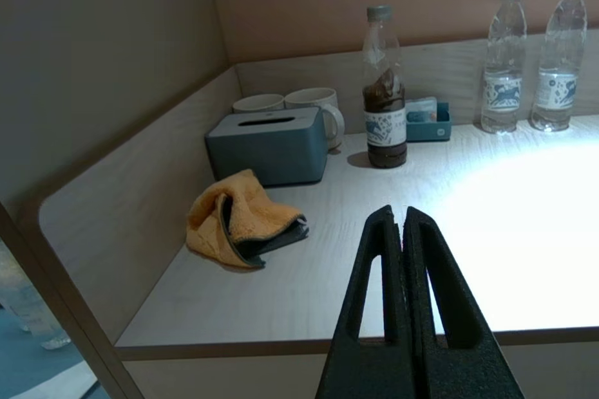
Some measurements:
[request] Can you work out the 3D position of the dark bottle relative to the camera? Please use x right, y down, z forward and give the numbers in mm.
[reply] (32, -210, 602)
